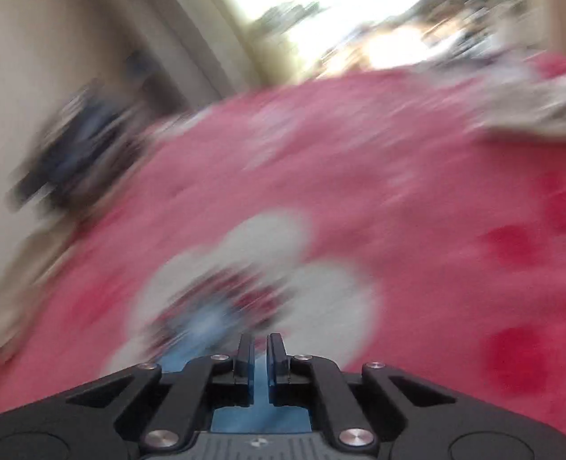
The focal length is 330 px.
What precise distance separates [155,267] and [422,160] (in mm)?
279

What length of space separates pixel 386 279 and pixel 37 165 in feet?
2.01

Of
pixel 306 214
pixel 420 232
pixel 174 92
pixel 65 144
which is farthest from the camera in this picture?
pixel 174 92

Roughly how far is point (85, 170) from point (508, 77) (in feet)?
2.16

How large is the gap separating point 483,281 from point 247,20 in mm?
1950

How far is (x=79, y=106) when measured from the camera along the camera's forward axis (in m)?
0.51

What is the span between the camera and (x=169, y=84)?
1.44m

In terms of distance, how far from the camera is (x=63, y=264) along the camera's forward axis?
0.45m

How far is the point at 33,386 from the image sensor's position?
0.27 metres

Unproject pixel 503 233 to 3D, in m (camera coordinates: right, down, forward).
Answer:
(0.153, -0.001, 0.195)

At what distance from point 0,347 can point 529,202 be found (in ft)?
2.12

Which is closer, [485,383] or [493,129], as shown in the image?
[485,383]

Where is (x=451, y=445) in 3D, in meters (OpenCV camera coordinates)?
(0.033, 0.040, 0.047)

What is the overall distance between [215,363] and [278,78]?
2.08m

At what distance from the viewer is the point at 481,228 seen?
0.21 m

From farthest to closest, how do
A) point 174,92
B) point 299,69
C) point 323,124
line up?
point 299,69 > point 174,92 > point 323,124

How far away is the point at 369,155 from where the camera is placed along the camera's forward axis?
307 millimetres

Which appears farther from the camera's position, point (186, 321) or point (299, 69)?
point (299, 69)

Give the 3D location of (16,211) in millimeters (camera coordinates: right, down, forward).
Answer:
(-1100, -110, 1058)

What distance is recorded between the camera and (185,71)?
4.721 ft

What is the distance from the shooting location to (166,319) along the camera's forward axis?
26.2 centimetres

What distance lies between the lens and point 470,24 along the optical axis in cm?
142.6

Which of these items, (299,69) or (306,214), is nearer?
(306,214)
